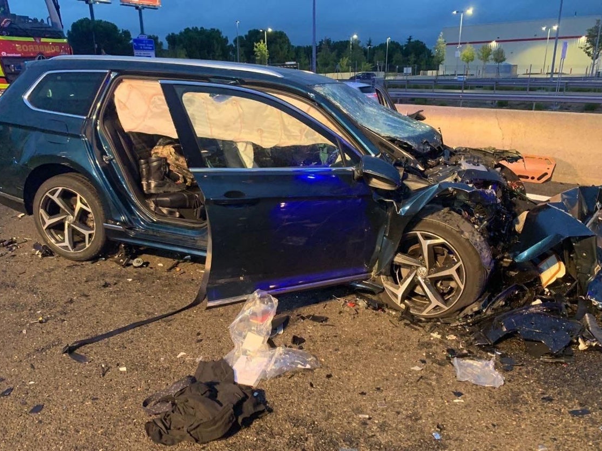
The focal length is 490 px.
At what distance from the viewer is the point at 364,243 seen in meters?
3.54

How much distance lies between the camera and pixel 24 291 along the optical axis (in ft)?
13.5

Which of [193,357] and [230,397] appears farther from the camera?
[193,357]

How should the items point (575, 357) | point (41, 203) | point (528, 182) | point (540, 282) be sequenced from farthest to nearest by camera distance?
point (528, 182) → point (41, 203) → point (540, 282) → point (575, 357)

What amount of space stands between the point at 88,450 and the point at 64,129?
2.83 m

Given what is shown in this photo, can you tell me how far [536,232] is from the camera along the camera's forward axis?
3.72m

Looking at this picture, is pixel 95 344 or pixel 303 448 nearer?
pixel 303 448

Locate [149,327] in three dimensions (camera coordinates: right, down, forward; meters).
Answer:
(-1.10, 0.74, 3.56)

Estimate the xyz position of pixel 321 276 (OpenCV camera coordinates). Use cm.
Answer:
(15, 37, 355)

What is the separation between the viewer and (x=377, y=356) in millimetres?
3222

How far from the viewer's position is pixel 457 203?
11.9 ft

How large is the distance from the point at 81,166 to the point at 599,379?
13.5ft

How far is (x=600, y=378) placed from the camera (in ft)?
9.73

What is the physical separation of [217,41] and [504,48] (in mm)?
45844

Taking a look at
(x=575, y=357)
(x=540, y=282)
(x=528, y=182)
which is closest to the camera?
(x=575, y=357)

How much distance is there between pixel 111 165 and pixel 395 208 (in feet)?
8.01

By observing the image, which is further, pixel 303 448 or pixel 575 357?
pixel 575 357

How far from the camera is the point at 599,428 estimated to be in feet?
8.43

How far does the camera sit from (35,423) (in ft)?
8.55

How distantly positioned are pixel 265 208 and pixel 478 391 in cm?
173

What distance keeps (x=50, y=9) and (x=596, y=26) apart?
50.6 metres

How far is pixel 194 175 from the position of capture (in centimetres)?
328

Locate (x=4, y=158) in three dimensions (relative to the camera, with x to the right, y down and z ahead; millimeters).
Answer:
(-2765, -624, 4580)
